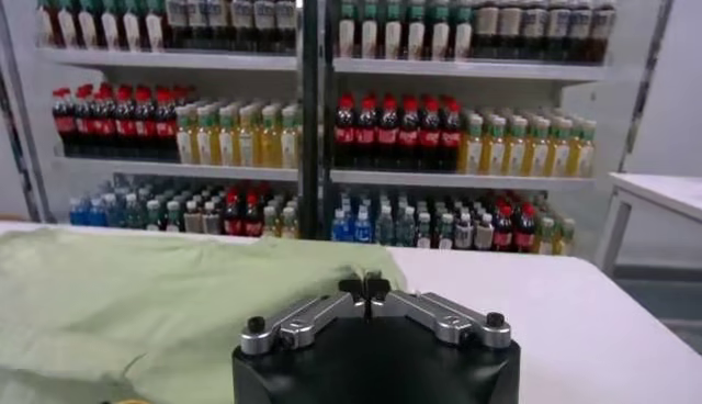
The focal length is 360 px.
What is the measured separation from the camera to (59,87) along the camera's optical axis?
1.316 m

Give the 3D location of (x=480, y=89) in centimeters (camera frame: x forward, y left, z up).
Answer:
(144.6, -50.3, 46.6)

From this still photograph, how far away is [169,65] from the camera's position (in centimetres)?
114.3

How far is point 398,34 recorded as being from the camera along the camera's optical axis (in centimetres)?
114.5

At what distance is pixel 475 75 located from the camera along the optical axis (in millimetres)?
1138

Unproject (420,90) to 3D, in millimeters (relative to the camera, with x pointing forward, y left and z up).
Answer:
(1432, -259, 456)

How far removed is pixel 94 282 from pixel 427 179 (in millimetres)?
976

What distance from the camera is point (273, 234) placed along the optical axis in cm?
130.4

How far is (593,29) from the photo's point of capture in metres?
1.116

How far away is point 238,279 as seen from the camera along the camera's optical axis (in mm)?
428

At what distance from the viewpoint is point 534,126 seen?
118.2 centimetres

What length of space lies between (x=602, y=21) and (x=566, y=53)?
0.405ft

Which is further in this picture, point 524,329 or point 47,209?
point 47,209

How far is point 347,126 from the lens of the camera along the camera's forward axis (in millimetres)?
1206

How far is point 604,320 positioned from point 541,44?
41.00 inches

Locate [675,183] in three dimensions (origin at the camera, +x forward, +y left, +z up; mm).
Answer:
(958, -850, 60)

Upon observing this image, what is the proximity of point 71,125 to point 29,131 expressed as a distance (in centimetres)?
12.0

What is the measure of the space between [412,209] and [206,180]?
0.861m

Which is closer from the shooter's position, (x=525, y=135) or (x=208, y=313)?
(x=208, y=313)

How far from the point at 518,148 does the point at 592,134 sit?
0.797 feet
